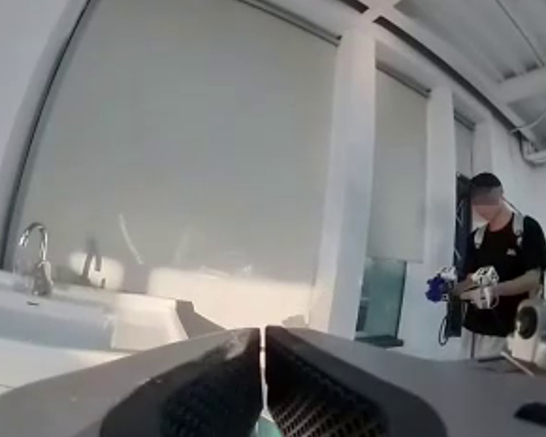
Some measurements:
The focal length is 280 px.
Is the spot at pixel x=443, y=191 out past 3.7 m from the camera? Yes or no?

No

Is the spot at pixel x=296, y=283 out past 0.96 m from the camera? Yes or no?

Yes

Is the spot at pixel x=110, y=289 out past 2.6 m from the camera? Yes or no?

No

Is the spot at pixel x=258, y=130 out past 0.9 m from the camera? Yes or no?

Yes

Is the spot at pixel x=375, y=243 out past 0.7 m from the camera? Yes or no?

Yes

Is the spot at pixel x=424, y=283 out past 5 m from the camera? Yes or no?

No

